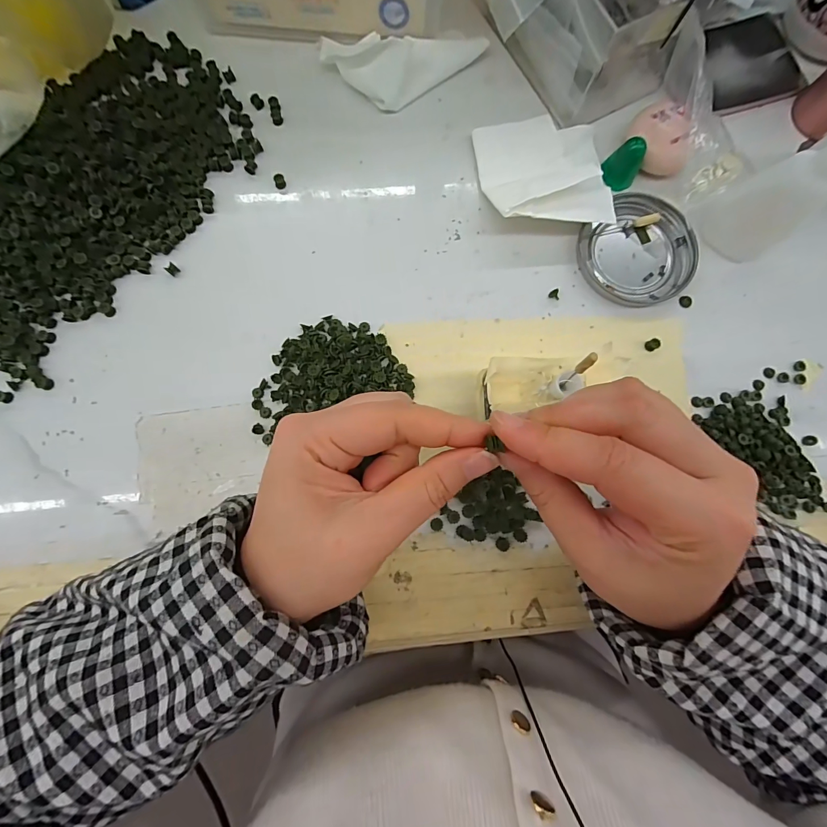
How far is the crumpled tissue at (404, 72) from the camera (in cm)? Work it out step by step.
Endpoints: (320, 41), (486, 49)
True size: about 11.6 cm
Apparent size = sqrt((486 - 320)^2 + (49 - 41)^2) = 166 px
Focal length: about 400 px
Distance from the camera = focal length * true size / apparent size = 400 * 11.6 / 166 = 28.0 cm
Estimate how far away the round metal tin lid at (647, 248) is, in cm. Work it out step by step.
Endpoints: (576, 249), (699, 249)
True size: about 8.4 cm
Apparent size = 699 - 576 = 123 px
Distance from the camera = focal length * true size / apparent size = 400 * 8.4 / 123 = 27.3 cm
